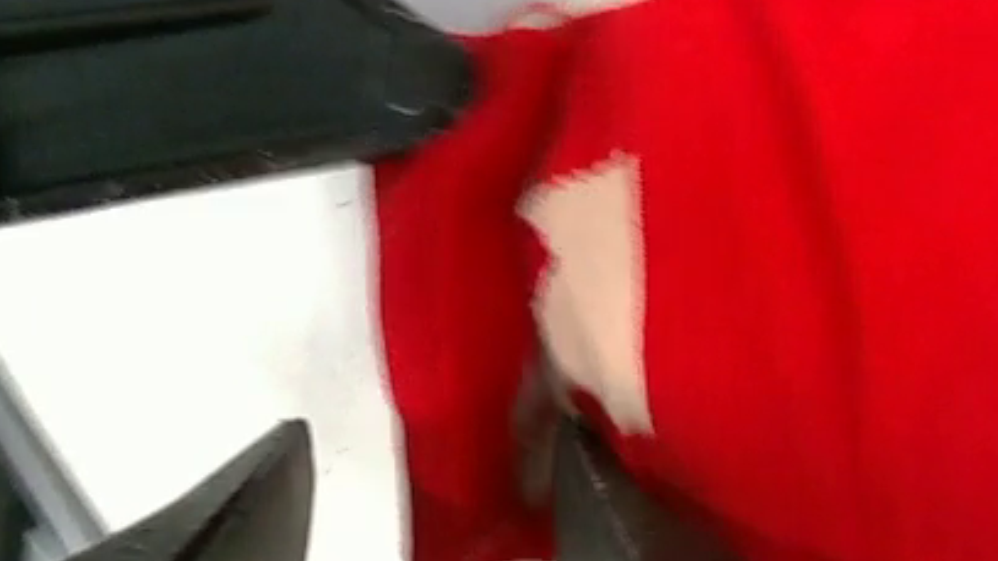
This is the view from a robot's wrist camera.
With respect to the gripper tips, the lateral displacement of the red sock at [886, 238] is 0.051 meters to the right.
